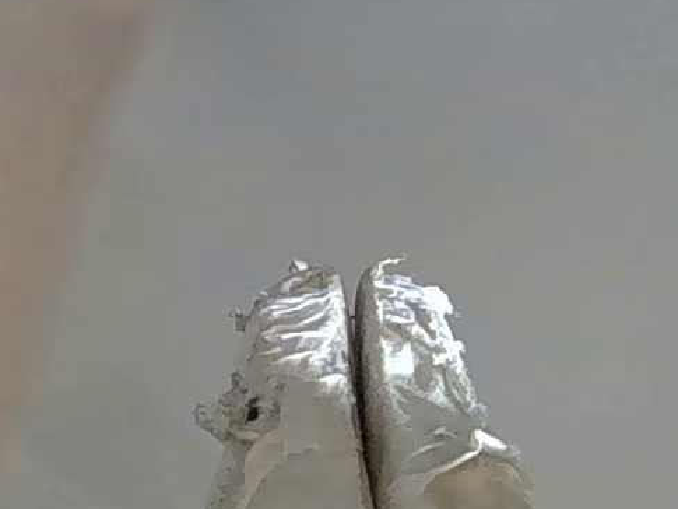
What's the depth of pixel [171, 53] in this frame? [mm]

about 610 mm

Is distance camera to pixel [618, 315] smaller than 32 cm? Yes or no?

no

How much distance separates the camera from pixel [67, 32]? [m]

about 0.594 m

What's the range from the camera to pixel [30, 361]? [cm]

about 64.2 cm

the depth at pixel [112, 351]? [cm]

about 59.2 cm

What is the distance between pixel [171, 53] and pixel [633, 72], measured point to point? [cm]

about 31.0 cm

